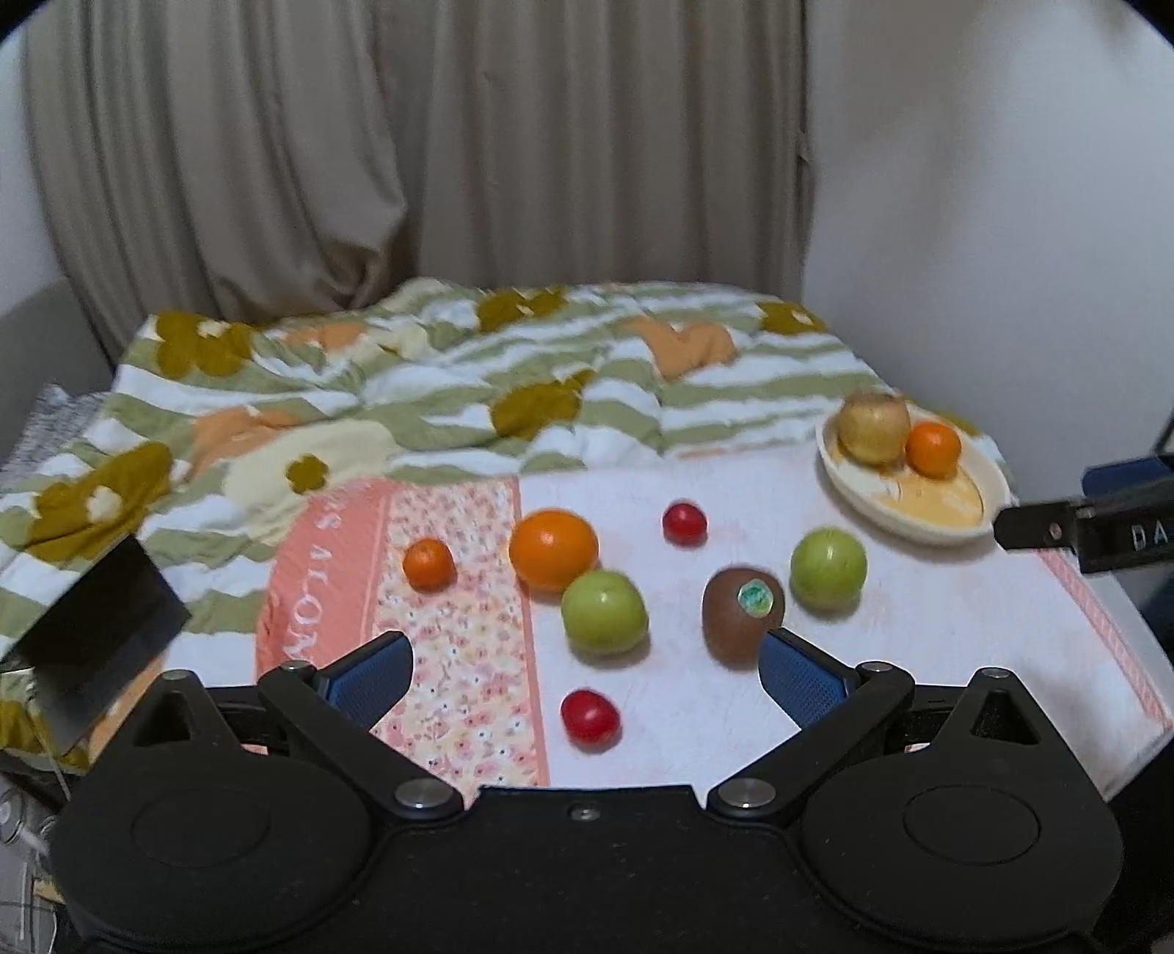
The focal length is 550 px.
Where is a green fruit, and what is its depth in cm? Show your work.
Location: (605, 617)
Endpoints: (594, 570), (613, 654)
Size in pixels = √((613 − 594)² + (654 − 570)²) = 86 px
Physical size ≈ 5.0 cm
Depth = focal length × physical size / size in pixels = 550 × 5.0 / 86 = 32.0 cm
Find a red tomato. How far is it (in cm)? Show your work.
Location: (588, 713)
Endpoints: (561, 717), (619, 717)
Size in pixels = 619 − 561 = 58 px
Physical size ≈ 3.1 cm
Depth = focal length × physical size / size in pixels = 550 × 3.1 / 58 = 29.4 cm
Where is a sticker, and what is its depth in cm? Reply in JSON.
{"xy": [756, 597], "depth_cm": 31.4}
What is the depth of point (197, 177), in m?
0.908
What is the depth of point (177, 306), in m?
1.129
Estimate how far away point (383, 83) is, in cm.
97.3
